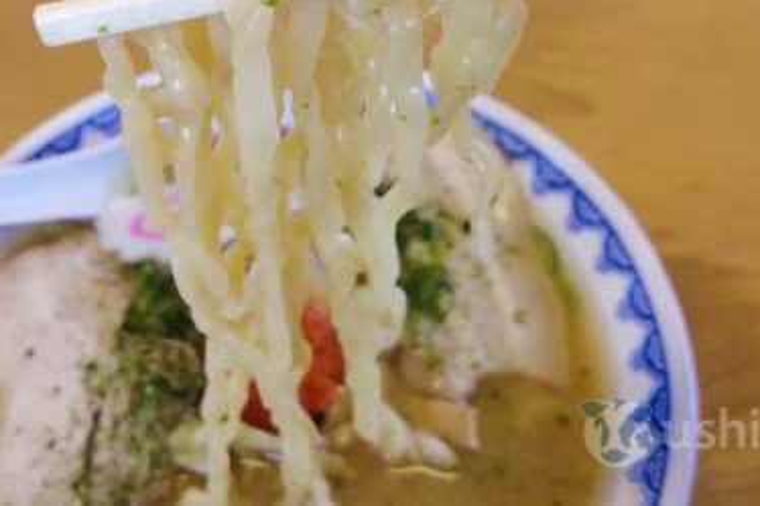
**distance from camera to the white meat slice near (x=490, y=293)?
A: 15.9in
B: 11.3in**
A

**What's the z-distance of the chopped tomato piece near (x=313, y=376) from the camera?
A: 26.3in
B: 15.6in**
B

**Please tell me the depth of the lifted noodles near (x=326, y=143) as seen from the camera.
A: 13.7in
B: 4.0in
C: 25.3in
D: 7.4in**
A

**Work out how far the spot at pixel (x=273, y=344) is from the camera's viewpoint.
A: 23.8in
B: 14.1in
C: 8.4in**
B

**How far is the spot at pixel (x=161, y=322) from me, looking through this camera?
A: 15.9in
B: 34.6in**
A

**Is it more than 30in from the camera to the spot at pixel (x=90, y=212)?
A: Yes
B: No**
B

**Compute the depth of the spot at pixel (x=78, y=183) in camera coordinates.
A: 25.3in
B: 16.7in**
B

